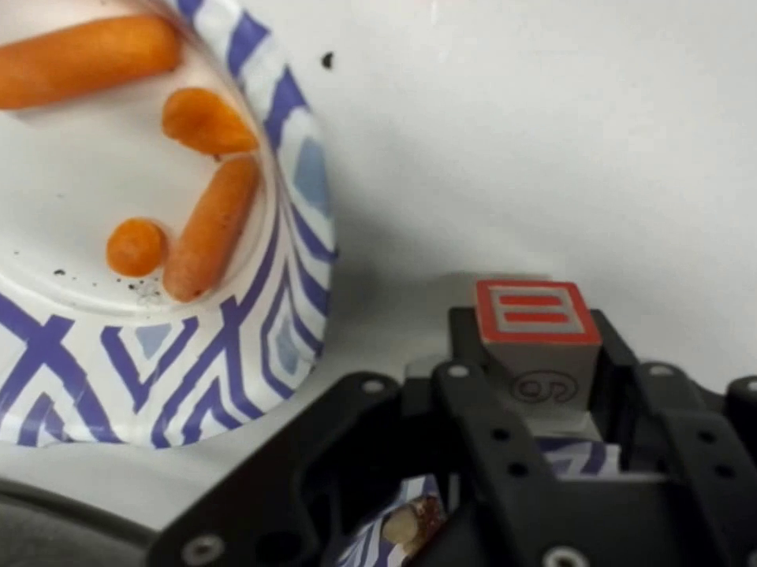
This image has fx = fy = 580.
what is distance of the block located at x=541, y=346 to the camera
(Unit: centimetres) 13.9 cm
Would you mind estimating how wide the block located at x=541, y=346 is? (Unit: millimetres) 26 mm
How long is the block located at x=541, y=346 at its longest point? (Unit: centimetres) 4.1 cm
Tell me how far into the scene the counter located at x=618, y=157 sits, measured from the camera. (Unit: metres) 0.154 m
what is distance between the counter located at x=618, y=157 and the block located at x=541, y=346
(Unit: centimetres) 5.6 cm
